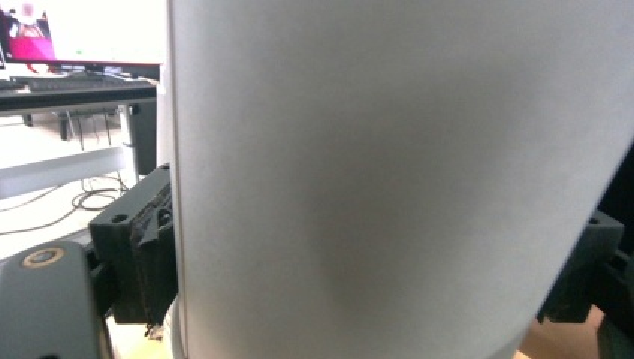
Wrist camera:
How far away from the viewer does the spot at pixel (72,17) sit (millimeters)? About 1347 mm.
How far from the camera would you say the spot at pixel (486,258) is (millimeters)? About 51 mm.
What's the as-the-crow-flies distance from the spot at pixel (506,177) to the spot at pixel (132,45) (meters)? About 1.79 m.
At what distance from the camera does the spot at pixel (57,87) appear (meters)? About 1.22 m.
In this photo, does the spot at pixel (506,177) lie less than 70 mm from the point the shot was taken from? Yes.
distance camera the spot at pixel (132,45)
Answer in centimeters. About 148 cm.
